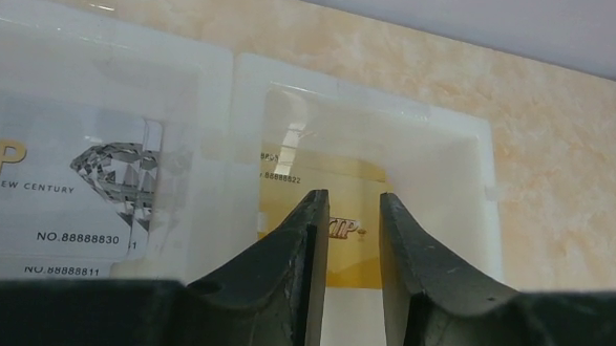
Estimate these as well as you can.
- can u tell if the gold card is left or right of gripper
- Left
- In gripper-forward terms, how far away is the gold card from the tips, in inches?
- 1.8 inches
